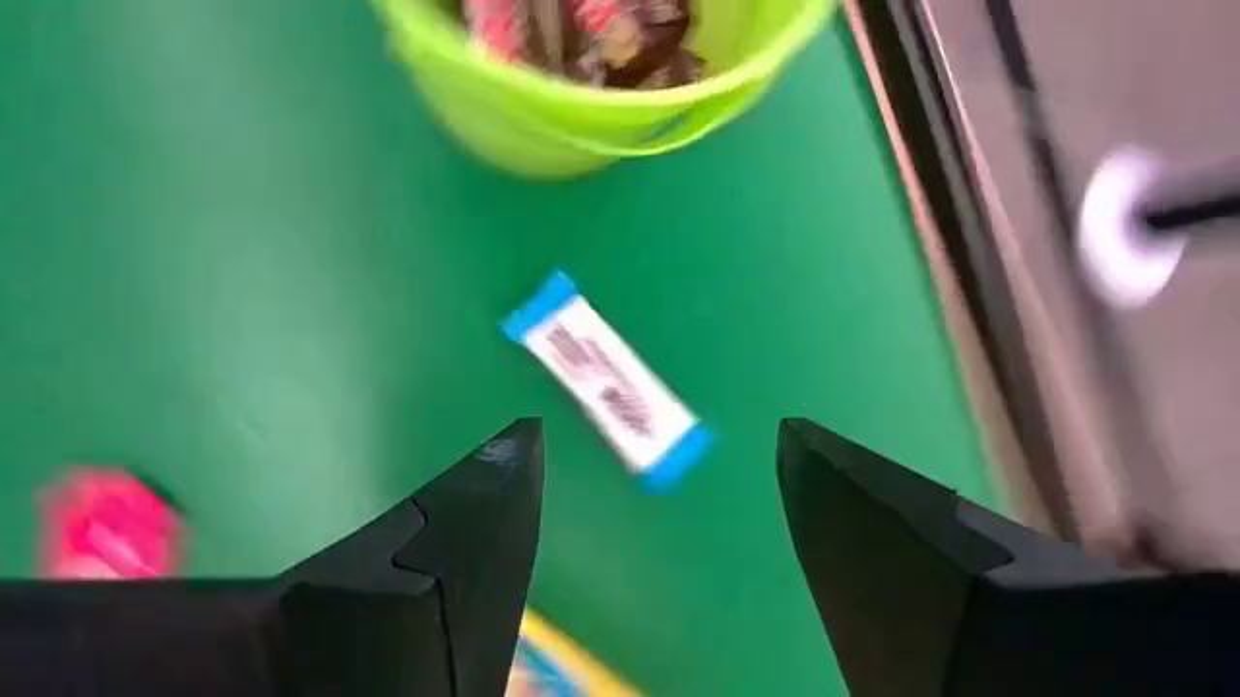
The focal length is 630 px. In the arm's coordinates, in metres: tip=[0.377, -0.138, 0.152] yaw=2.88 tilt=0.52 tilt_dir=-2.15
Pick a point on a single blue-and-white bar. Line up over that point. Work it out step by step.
Single blue-and-white bar: at (605, 380)
Where the gripper would land: (578, 439)
Gap right in the picture ≈ 0.009 m
Gap up in the picture ≈ 0.024 m
Picture right, in the arm's axes = (cos(yaw), sin(yaw)) = (cos(2.88), sin(2.88)) = (-0.966, 0.259)
Picture up, in the arm's axes = (-sin(yaw), cos(yaw)) = (-0.259, -0.966)
Move = gap right × picture right + gap up × picture up = 0.009 × (-0.966, 0.259) + 0.024 × (-0.259, -0.966) = (-0.015, -0.021) m
Goal = tip + move = (0.377, -0.138) + (-0.015, -0.021) = (0.362, -0.159) m
Distance to move = √((-0.015)² + (-0.021)²) = 0.026 m
Lined up before moving (within 0.02 m)? 0.026 ≥ 0.02, so no
